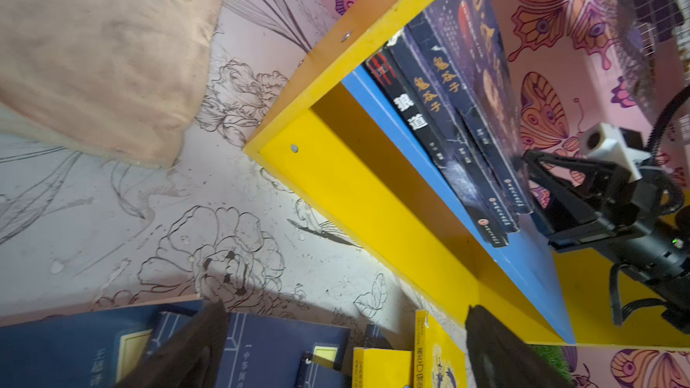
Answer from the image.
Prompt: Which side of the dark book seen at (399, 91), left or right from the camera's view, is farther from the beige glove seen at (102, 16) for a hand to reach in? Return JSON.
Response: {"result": "right"}

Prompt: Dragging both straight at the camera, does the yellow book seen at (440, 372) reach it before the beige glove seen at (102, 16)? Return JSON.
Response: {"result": "no"}

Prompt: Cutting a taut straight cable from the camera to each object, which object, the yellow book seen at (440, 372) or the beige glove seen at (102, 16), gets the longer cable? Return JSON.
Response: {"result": "the yellow book"}

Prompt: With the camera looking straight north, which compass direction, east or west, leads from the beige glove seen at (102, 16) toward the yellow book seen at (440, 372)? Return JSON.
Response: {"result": "east"}

